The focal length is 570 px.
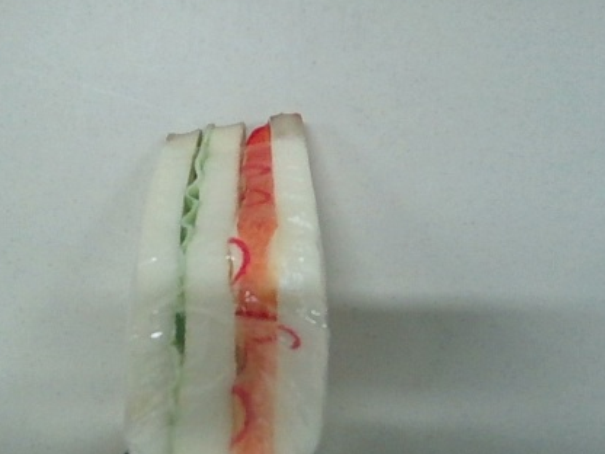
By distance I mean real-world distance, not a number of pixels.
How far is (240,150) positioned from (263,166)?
0.040ft

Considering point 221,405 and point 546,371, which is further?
point 546,371

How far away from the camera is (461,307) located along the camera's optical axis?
206 mm

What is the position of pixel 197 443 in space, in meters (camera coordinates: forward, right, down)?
(0.115, -0.022, 0.046)

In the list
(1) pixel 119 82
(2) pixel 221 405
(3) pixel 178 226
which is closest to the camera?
(2) pixel 221 405

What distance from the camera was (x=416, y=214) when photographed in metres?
0.20

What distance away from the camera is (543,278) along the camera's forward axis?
0.21 metres

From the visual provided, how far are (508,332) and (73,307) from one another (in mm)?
157

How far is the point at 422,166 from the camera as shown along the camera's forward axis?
0.666 ft

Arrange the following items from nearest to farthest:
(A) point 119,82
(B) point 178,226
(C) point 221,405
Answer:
(C) point 221,405 < (B) point 178,226 < (A) point 119,82

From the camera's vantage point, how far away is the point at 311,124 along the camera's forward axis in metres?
0.20

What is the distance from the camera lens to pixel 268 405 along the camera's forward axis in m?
0.12

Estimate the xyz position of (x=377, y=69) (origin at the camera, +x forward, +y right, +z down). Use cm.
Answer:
(20.1, 2.6, -5.5)

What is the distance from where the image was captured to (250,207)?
0.14 m

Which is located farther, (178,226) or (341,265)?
(341,265)

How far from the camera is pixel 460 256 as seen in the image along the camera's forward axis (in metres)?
0.20

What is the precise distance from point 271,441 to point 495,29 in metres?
0.16

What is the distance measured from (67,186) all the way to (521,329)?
171 millimetres

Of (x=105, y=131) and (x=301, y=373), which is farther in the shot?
(x=105, y=131)

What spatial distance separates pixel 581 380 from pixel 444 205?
8.3cm

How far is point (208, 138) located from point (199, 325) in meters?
0.07

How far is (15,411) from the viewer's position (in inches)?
7.71

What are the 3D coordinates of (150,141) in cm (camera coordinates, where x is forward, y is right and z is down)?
(19.6, -5.3, -3.0)
